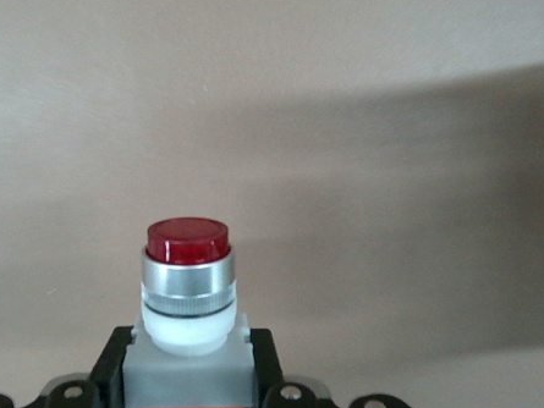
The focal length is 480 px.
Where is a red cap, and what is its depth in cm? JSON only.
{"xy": [177, 241], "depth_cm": 12.8}
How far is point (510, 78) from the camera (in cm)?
26.9
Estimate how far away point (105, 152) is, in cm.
26.4
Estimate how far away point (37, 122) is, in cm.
26.0
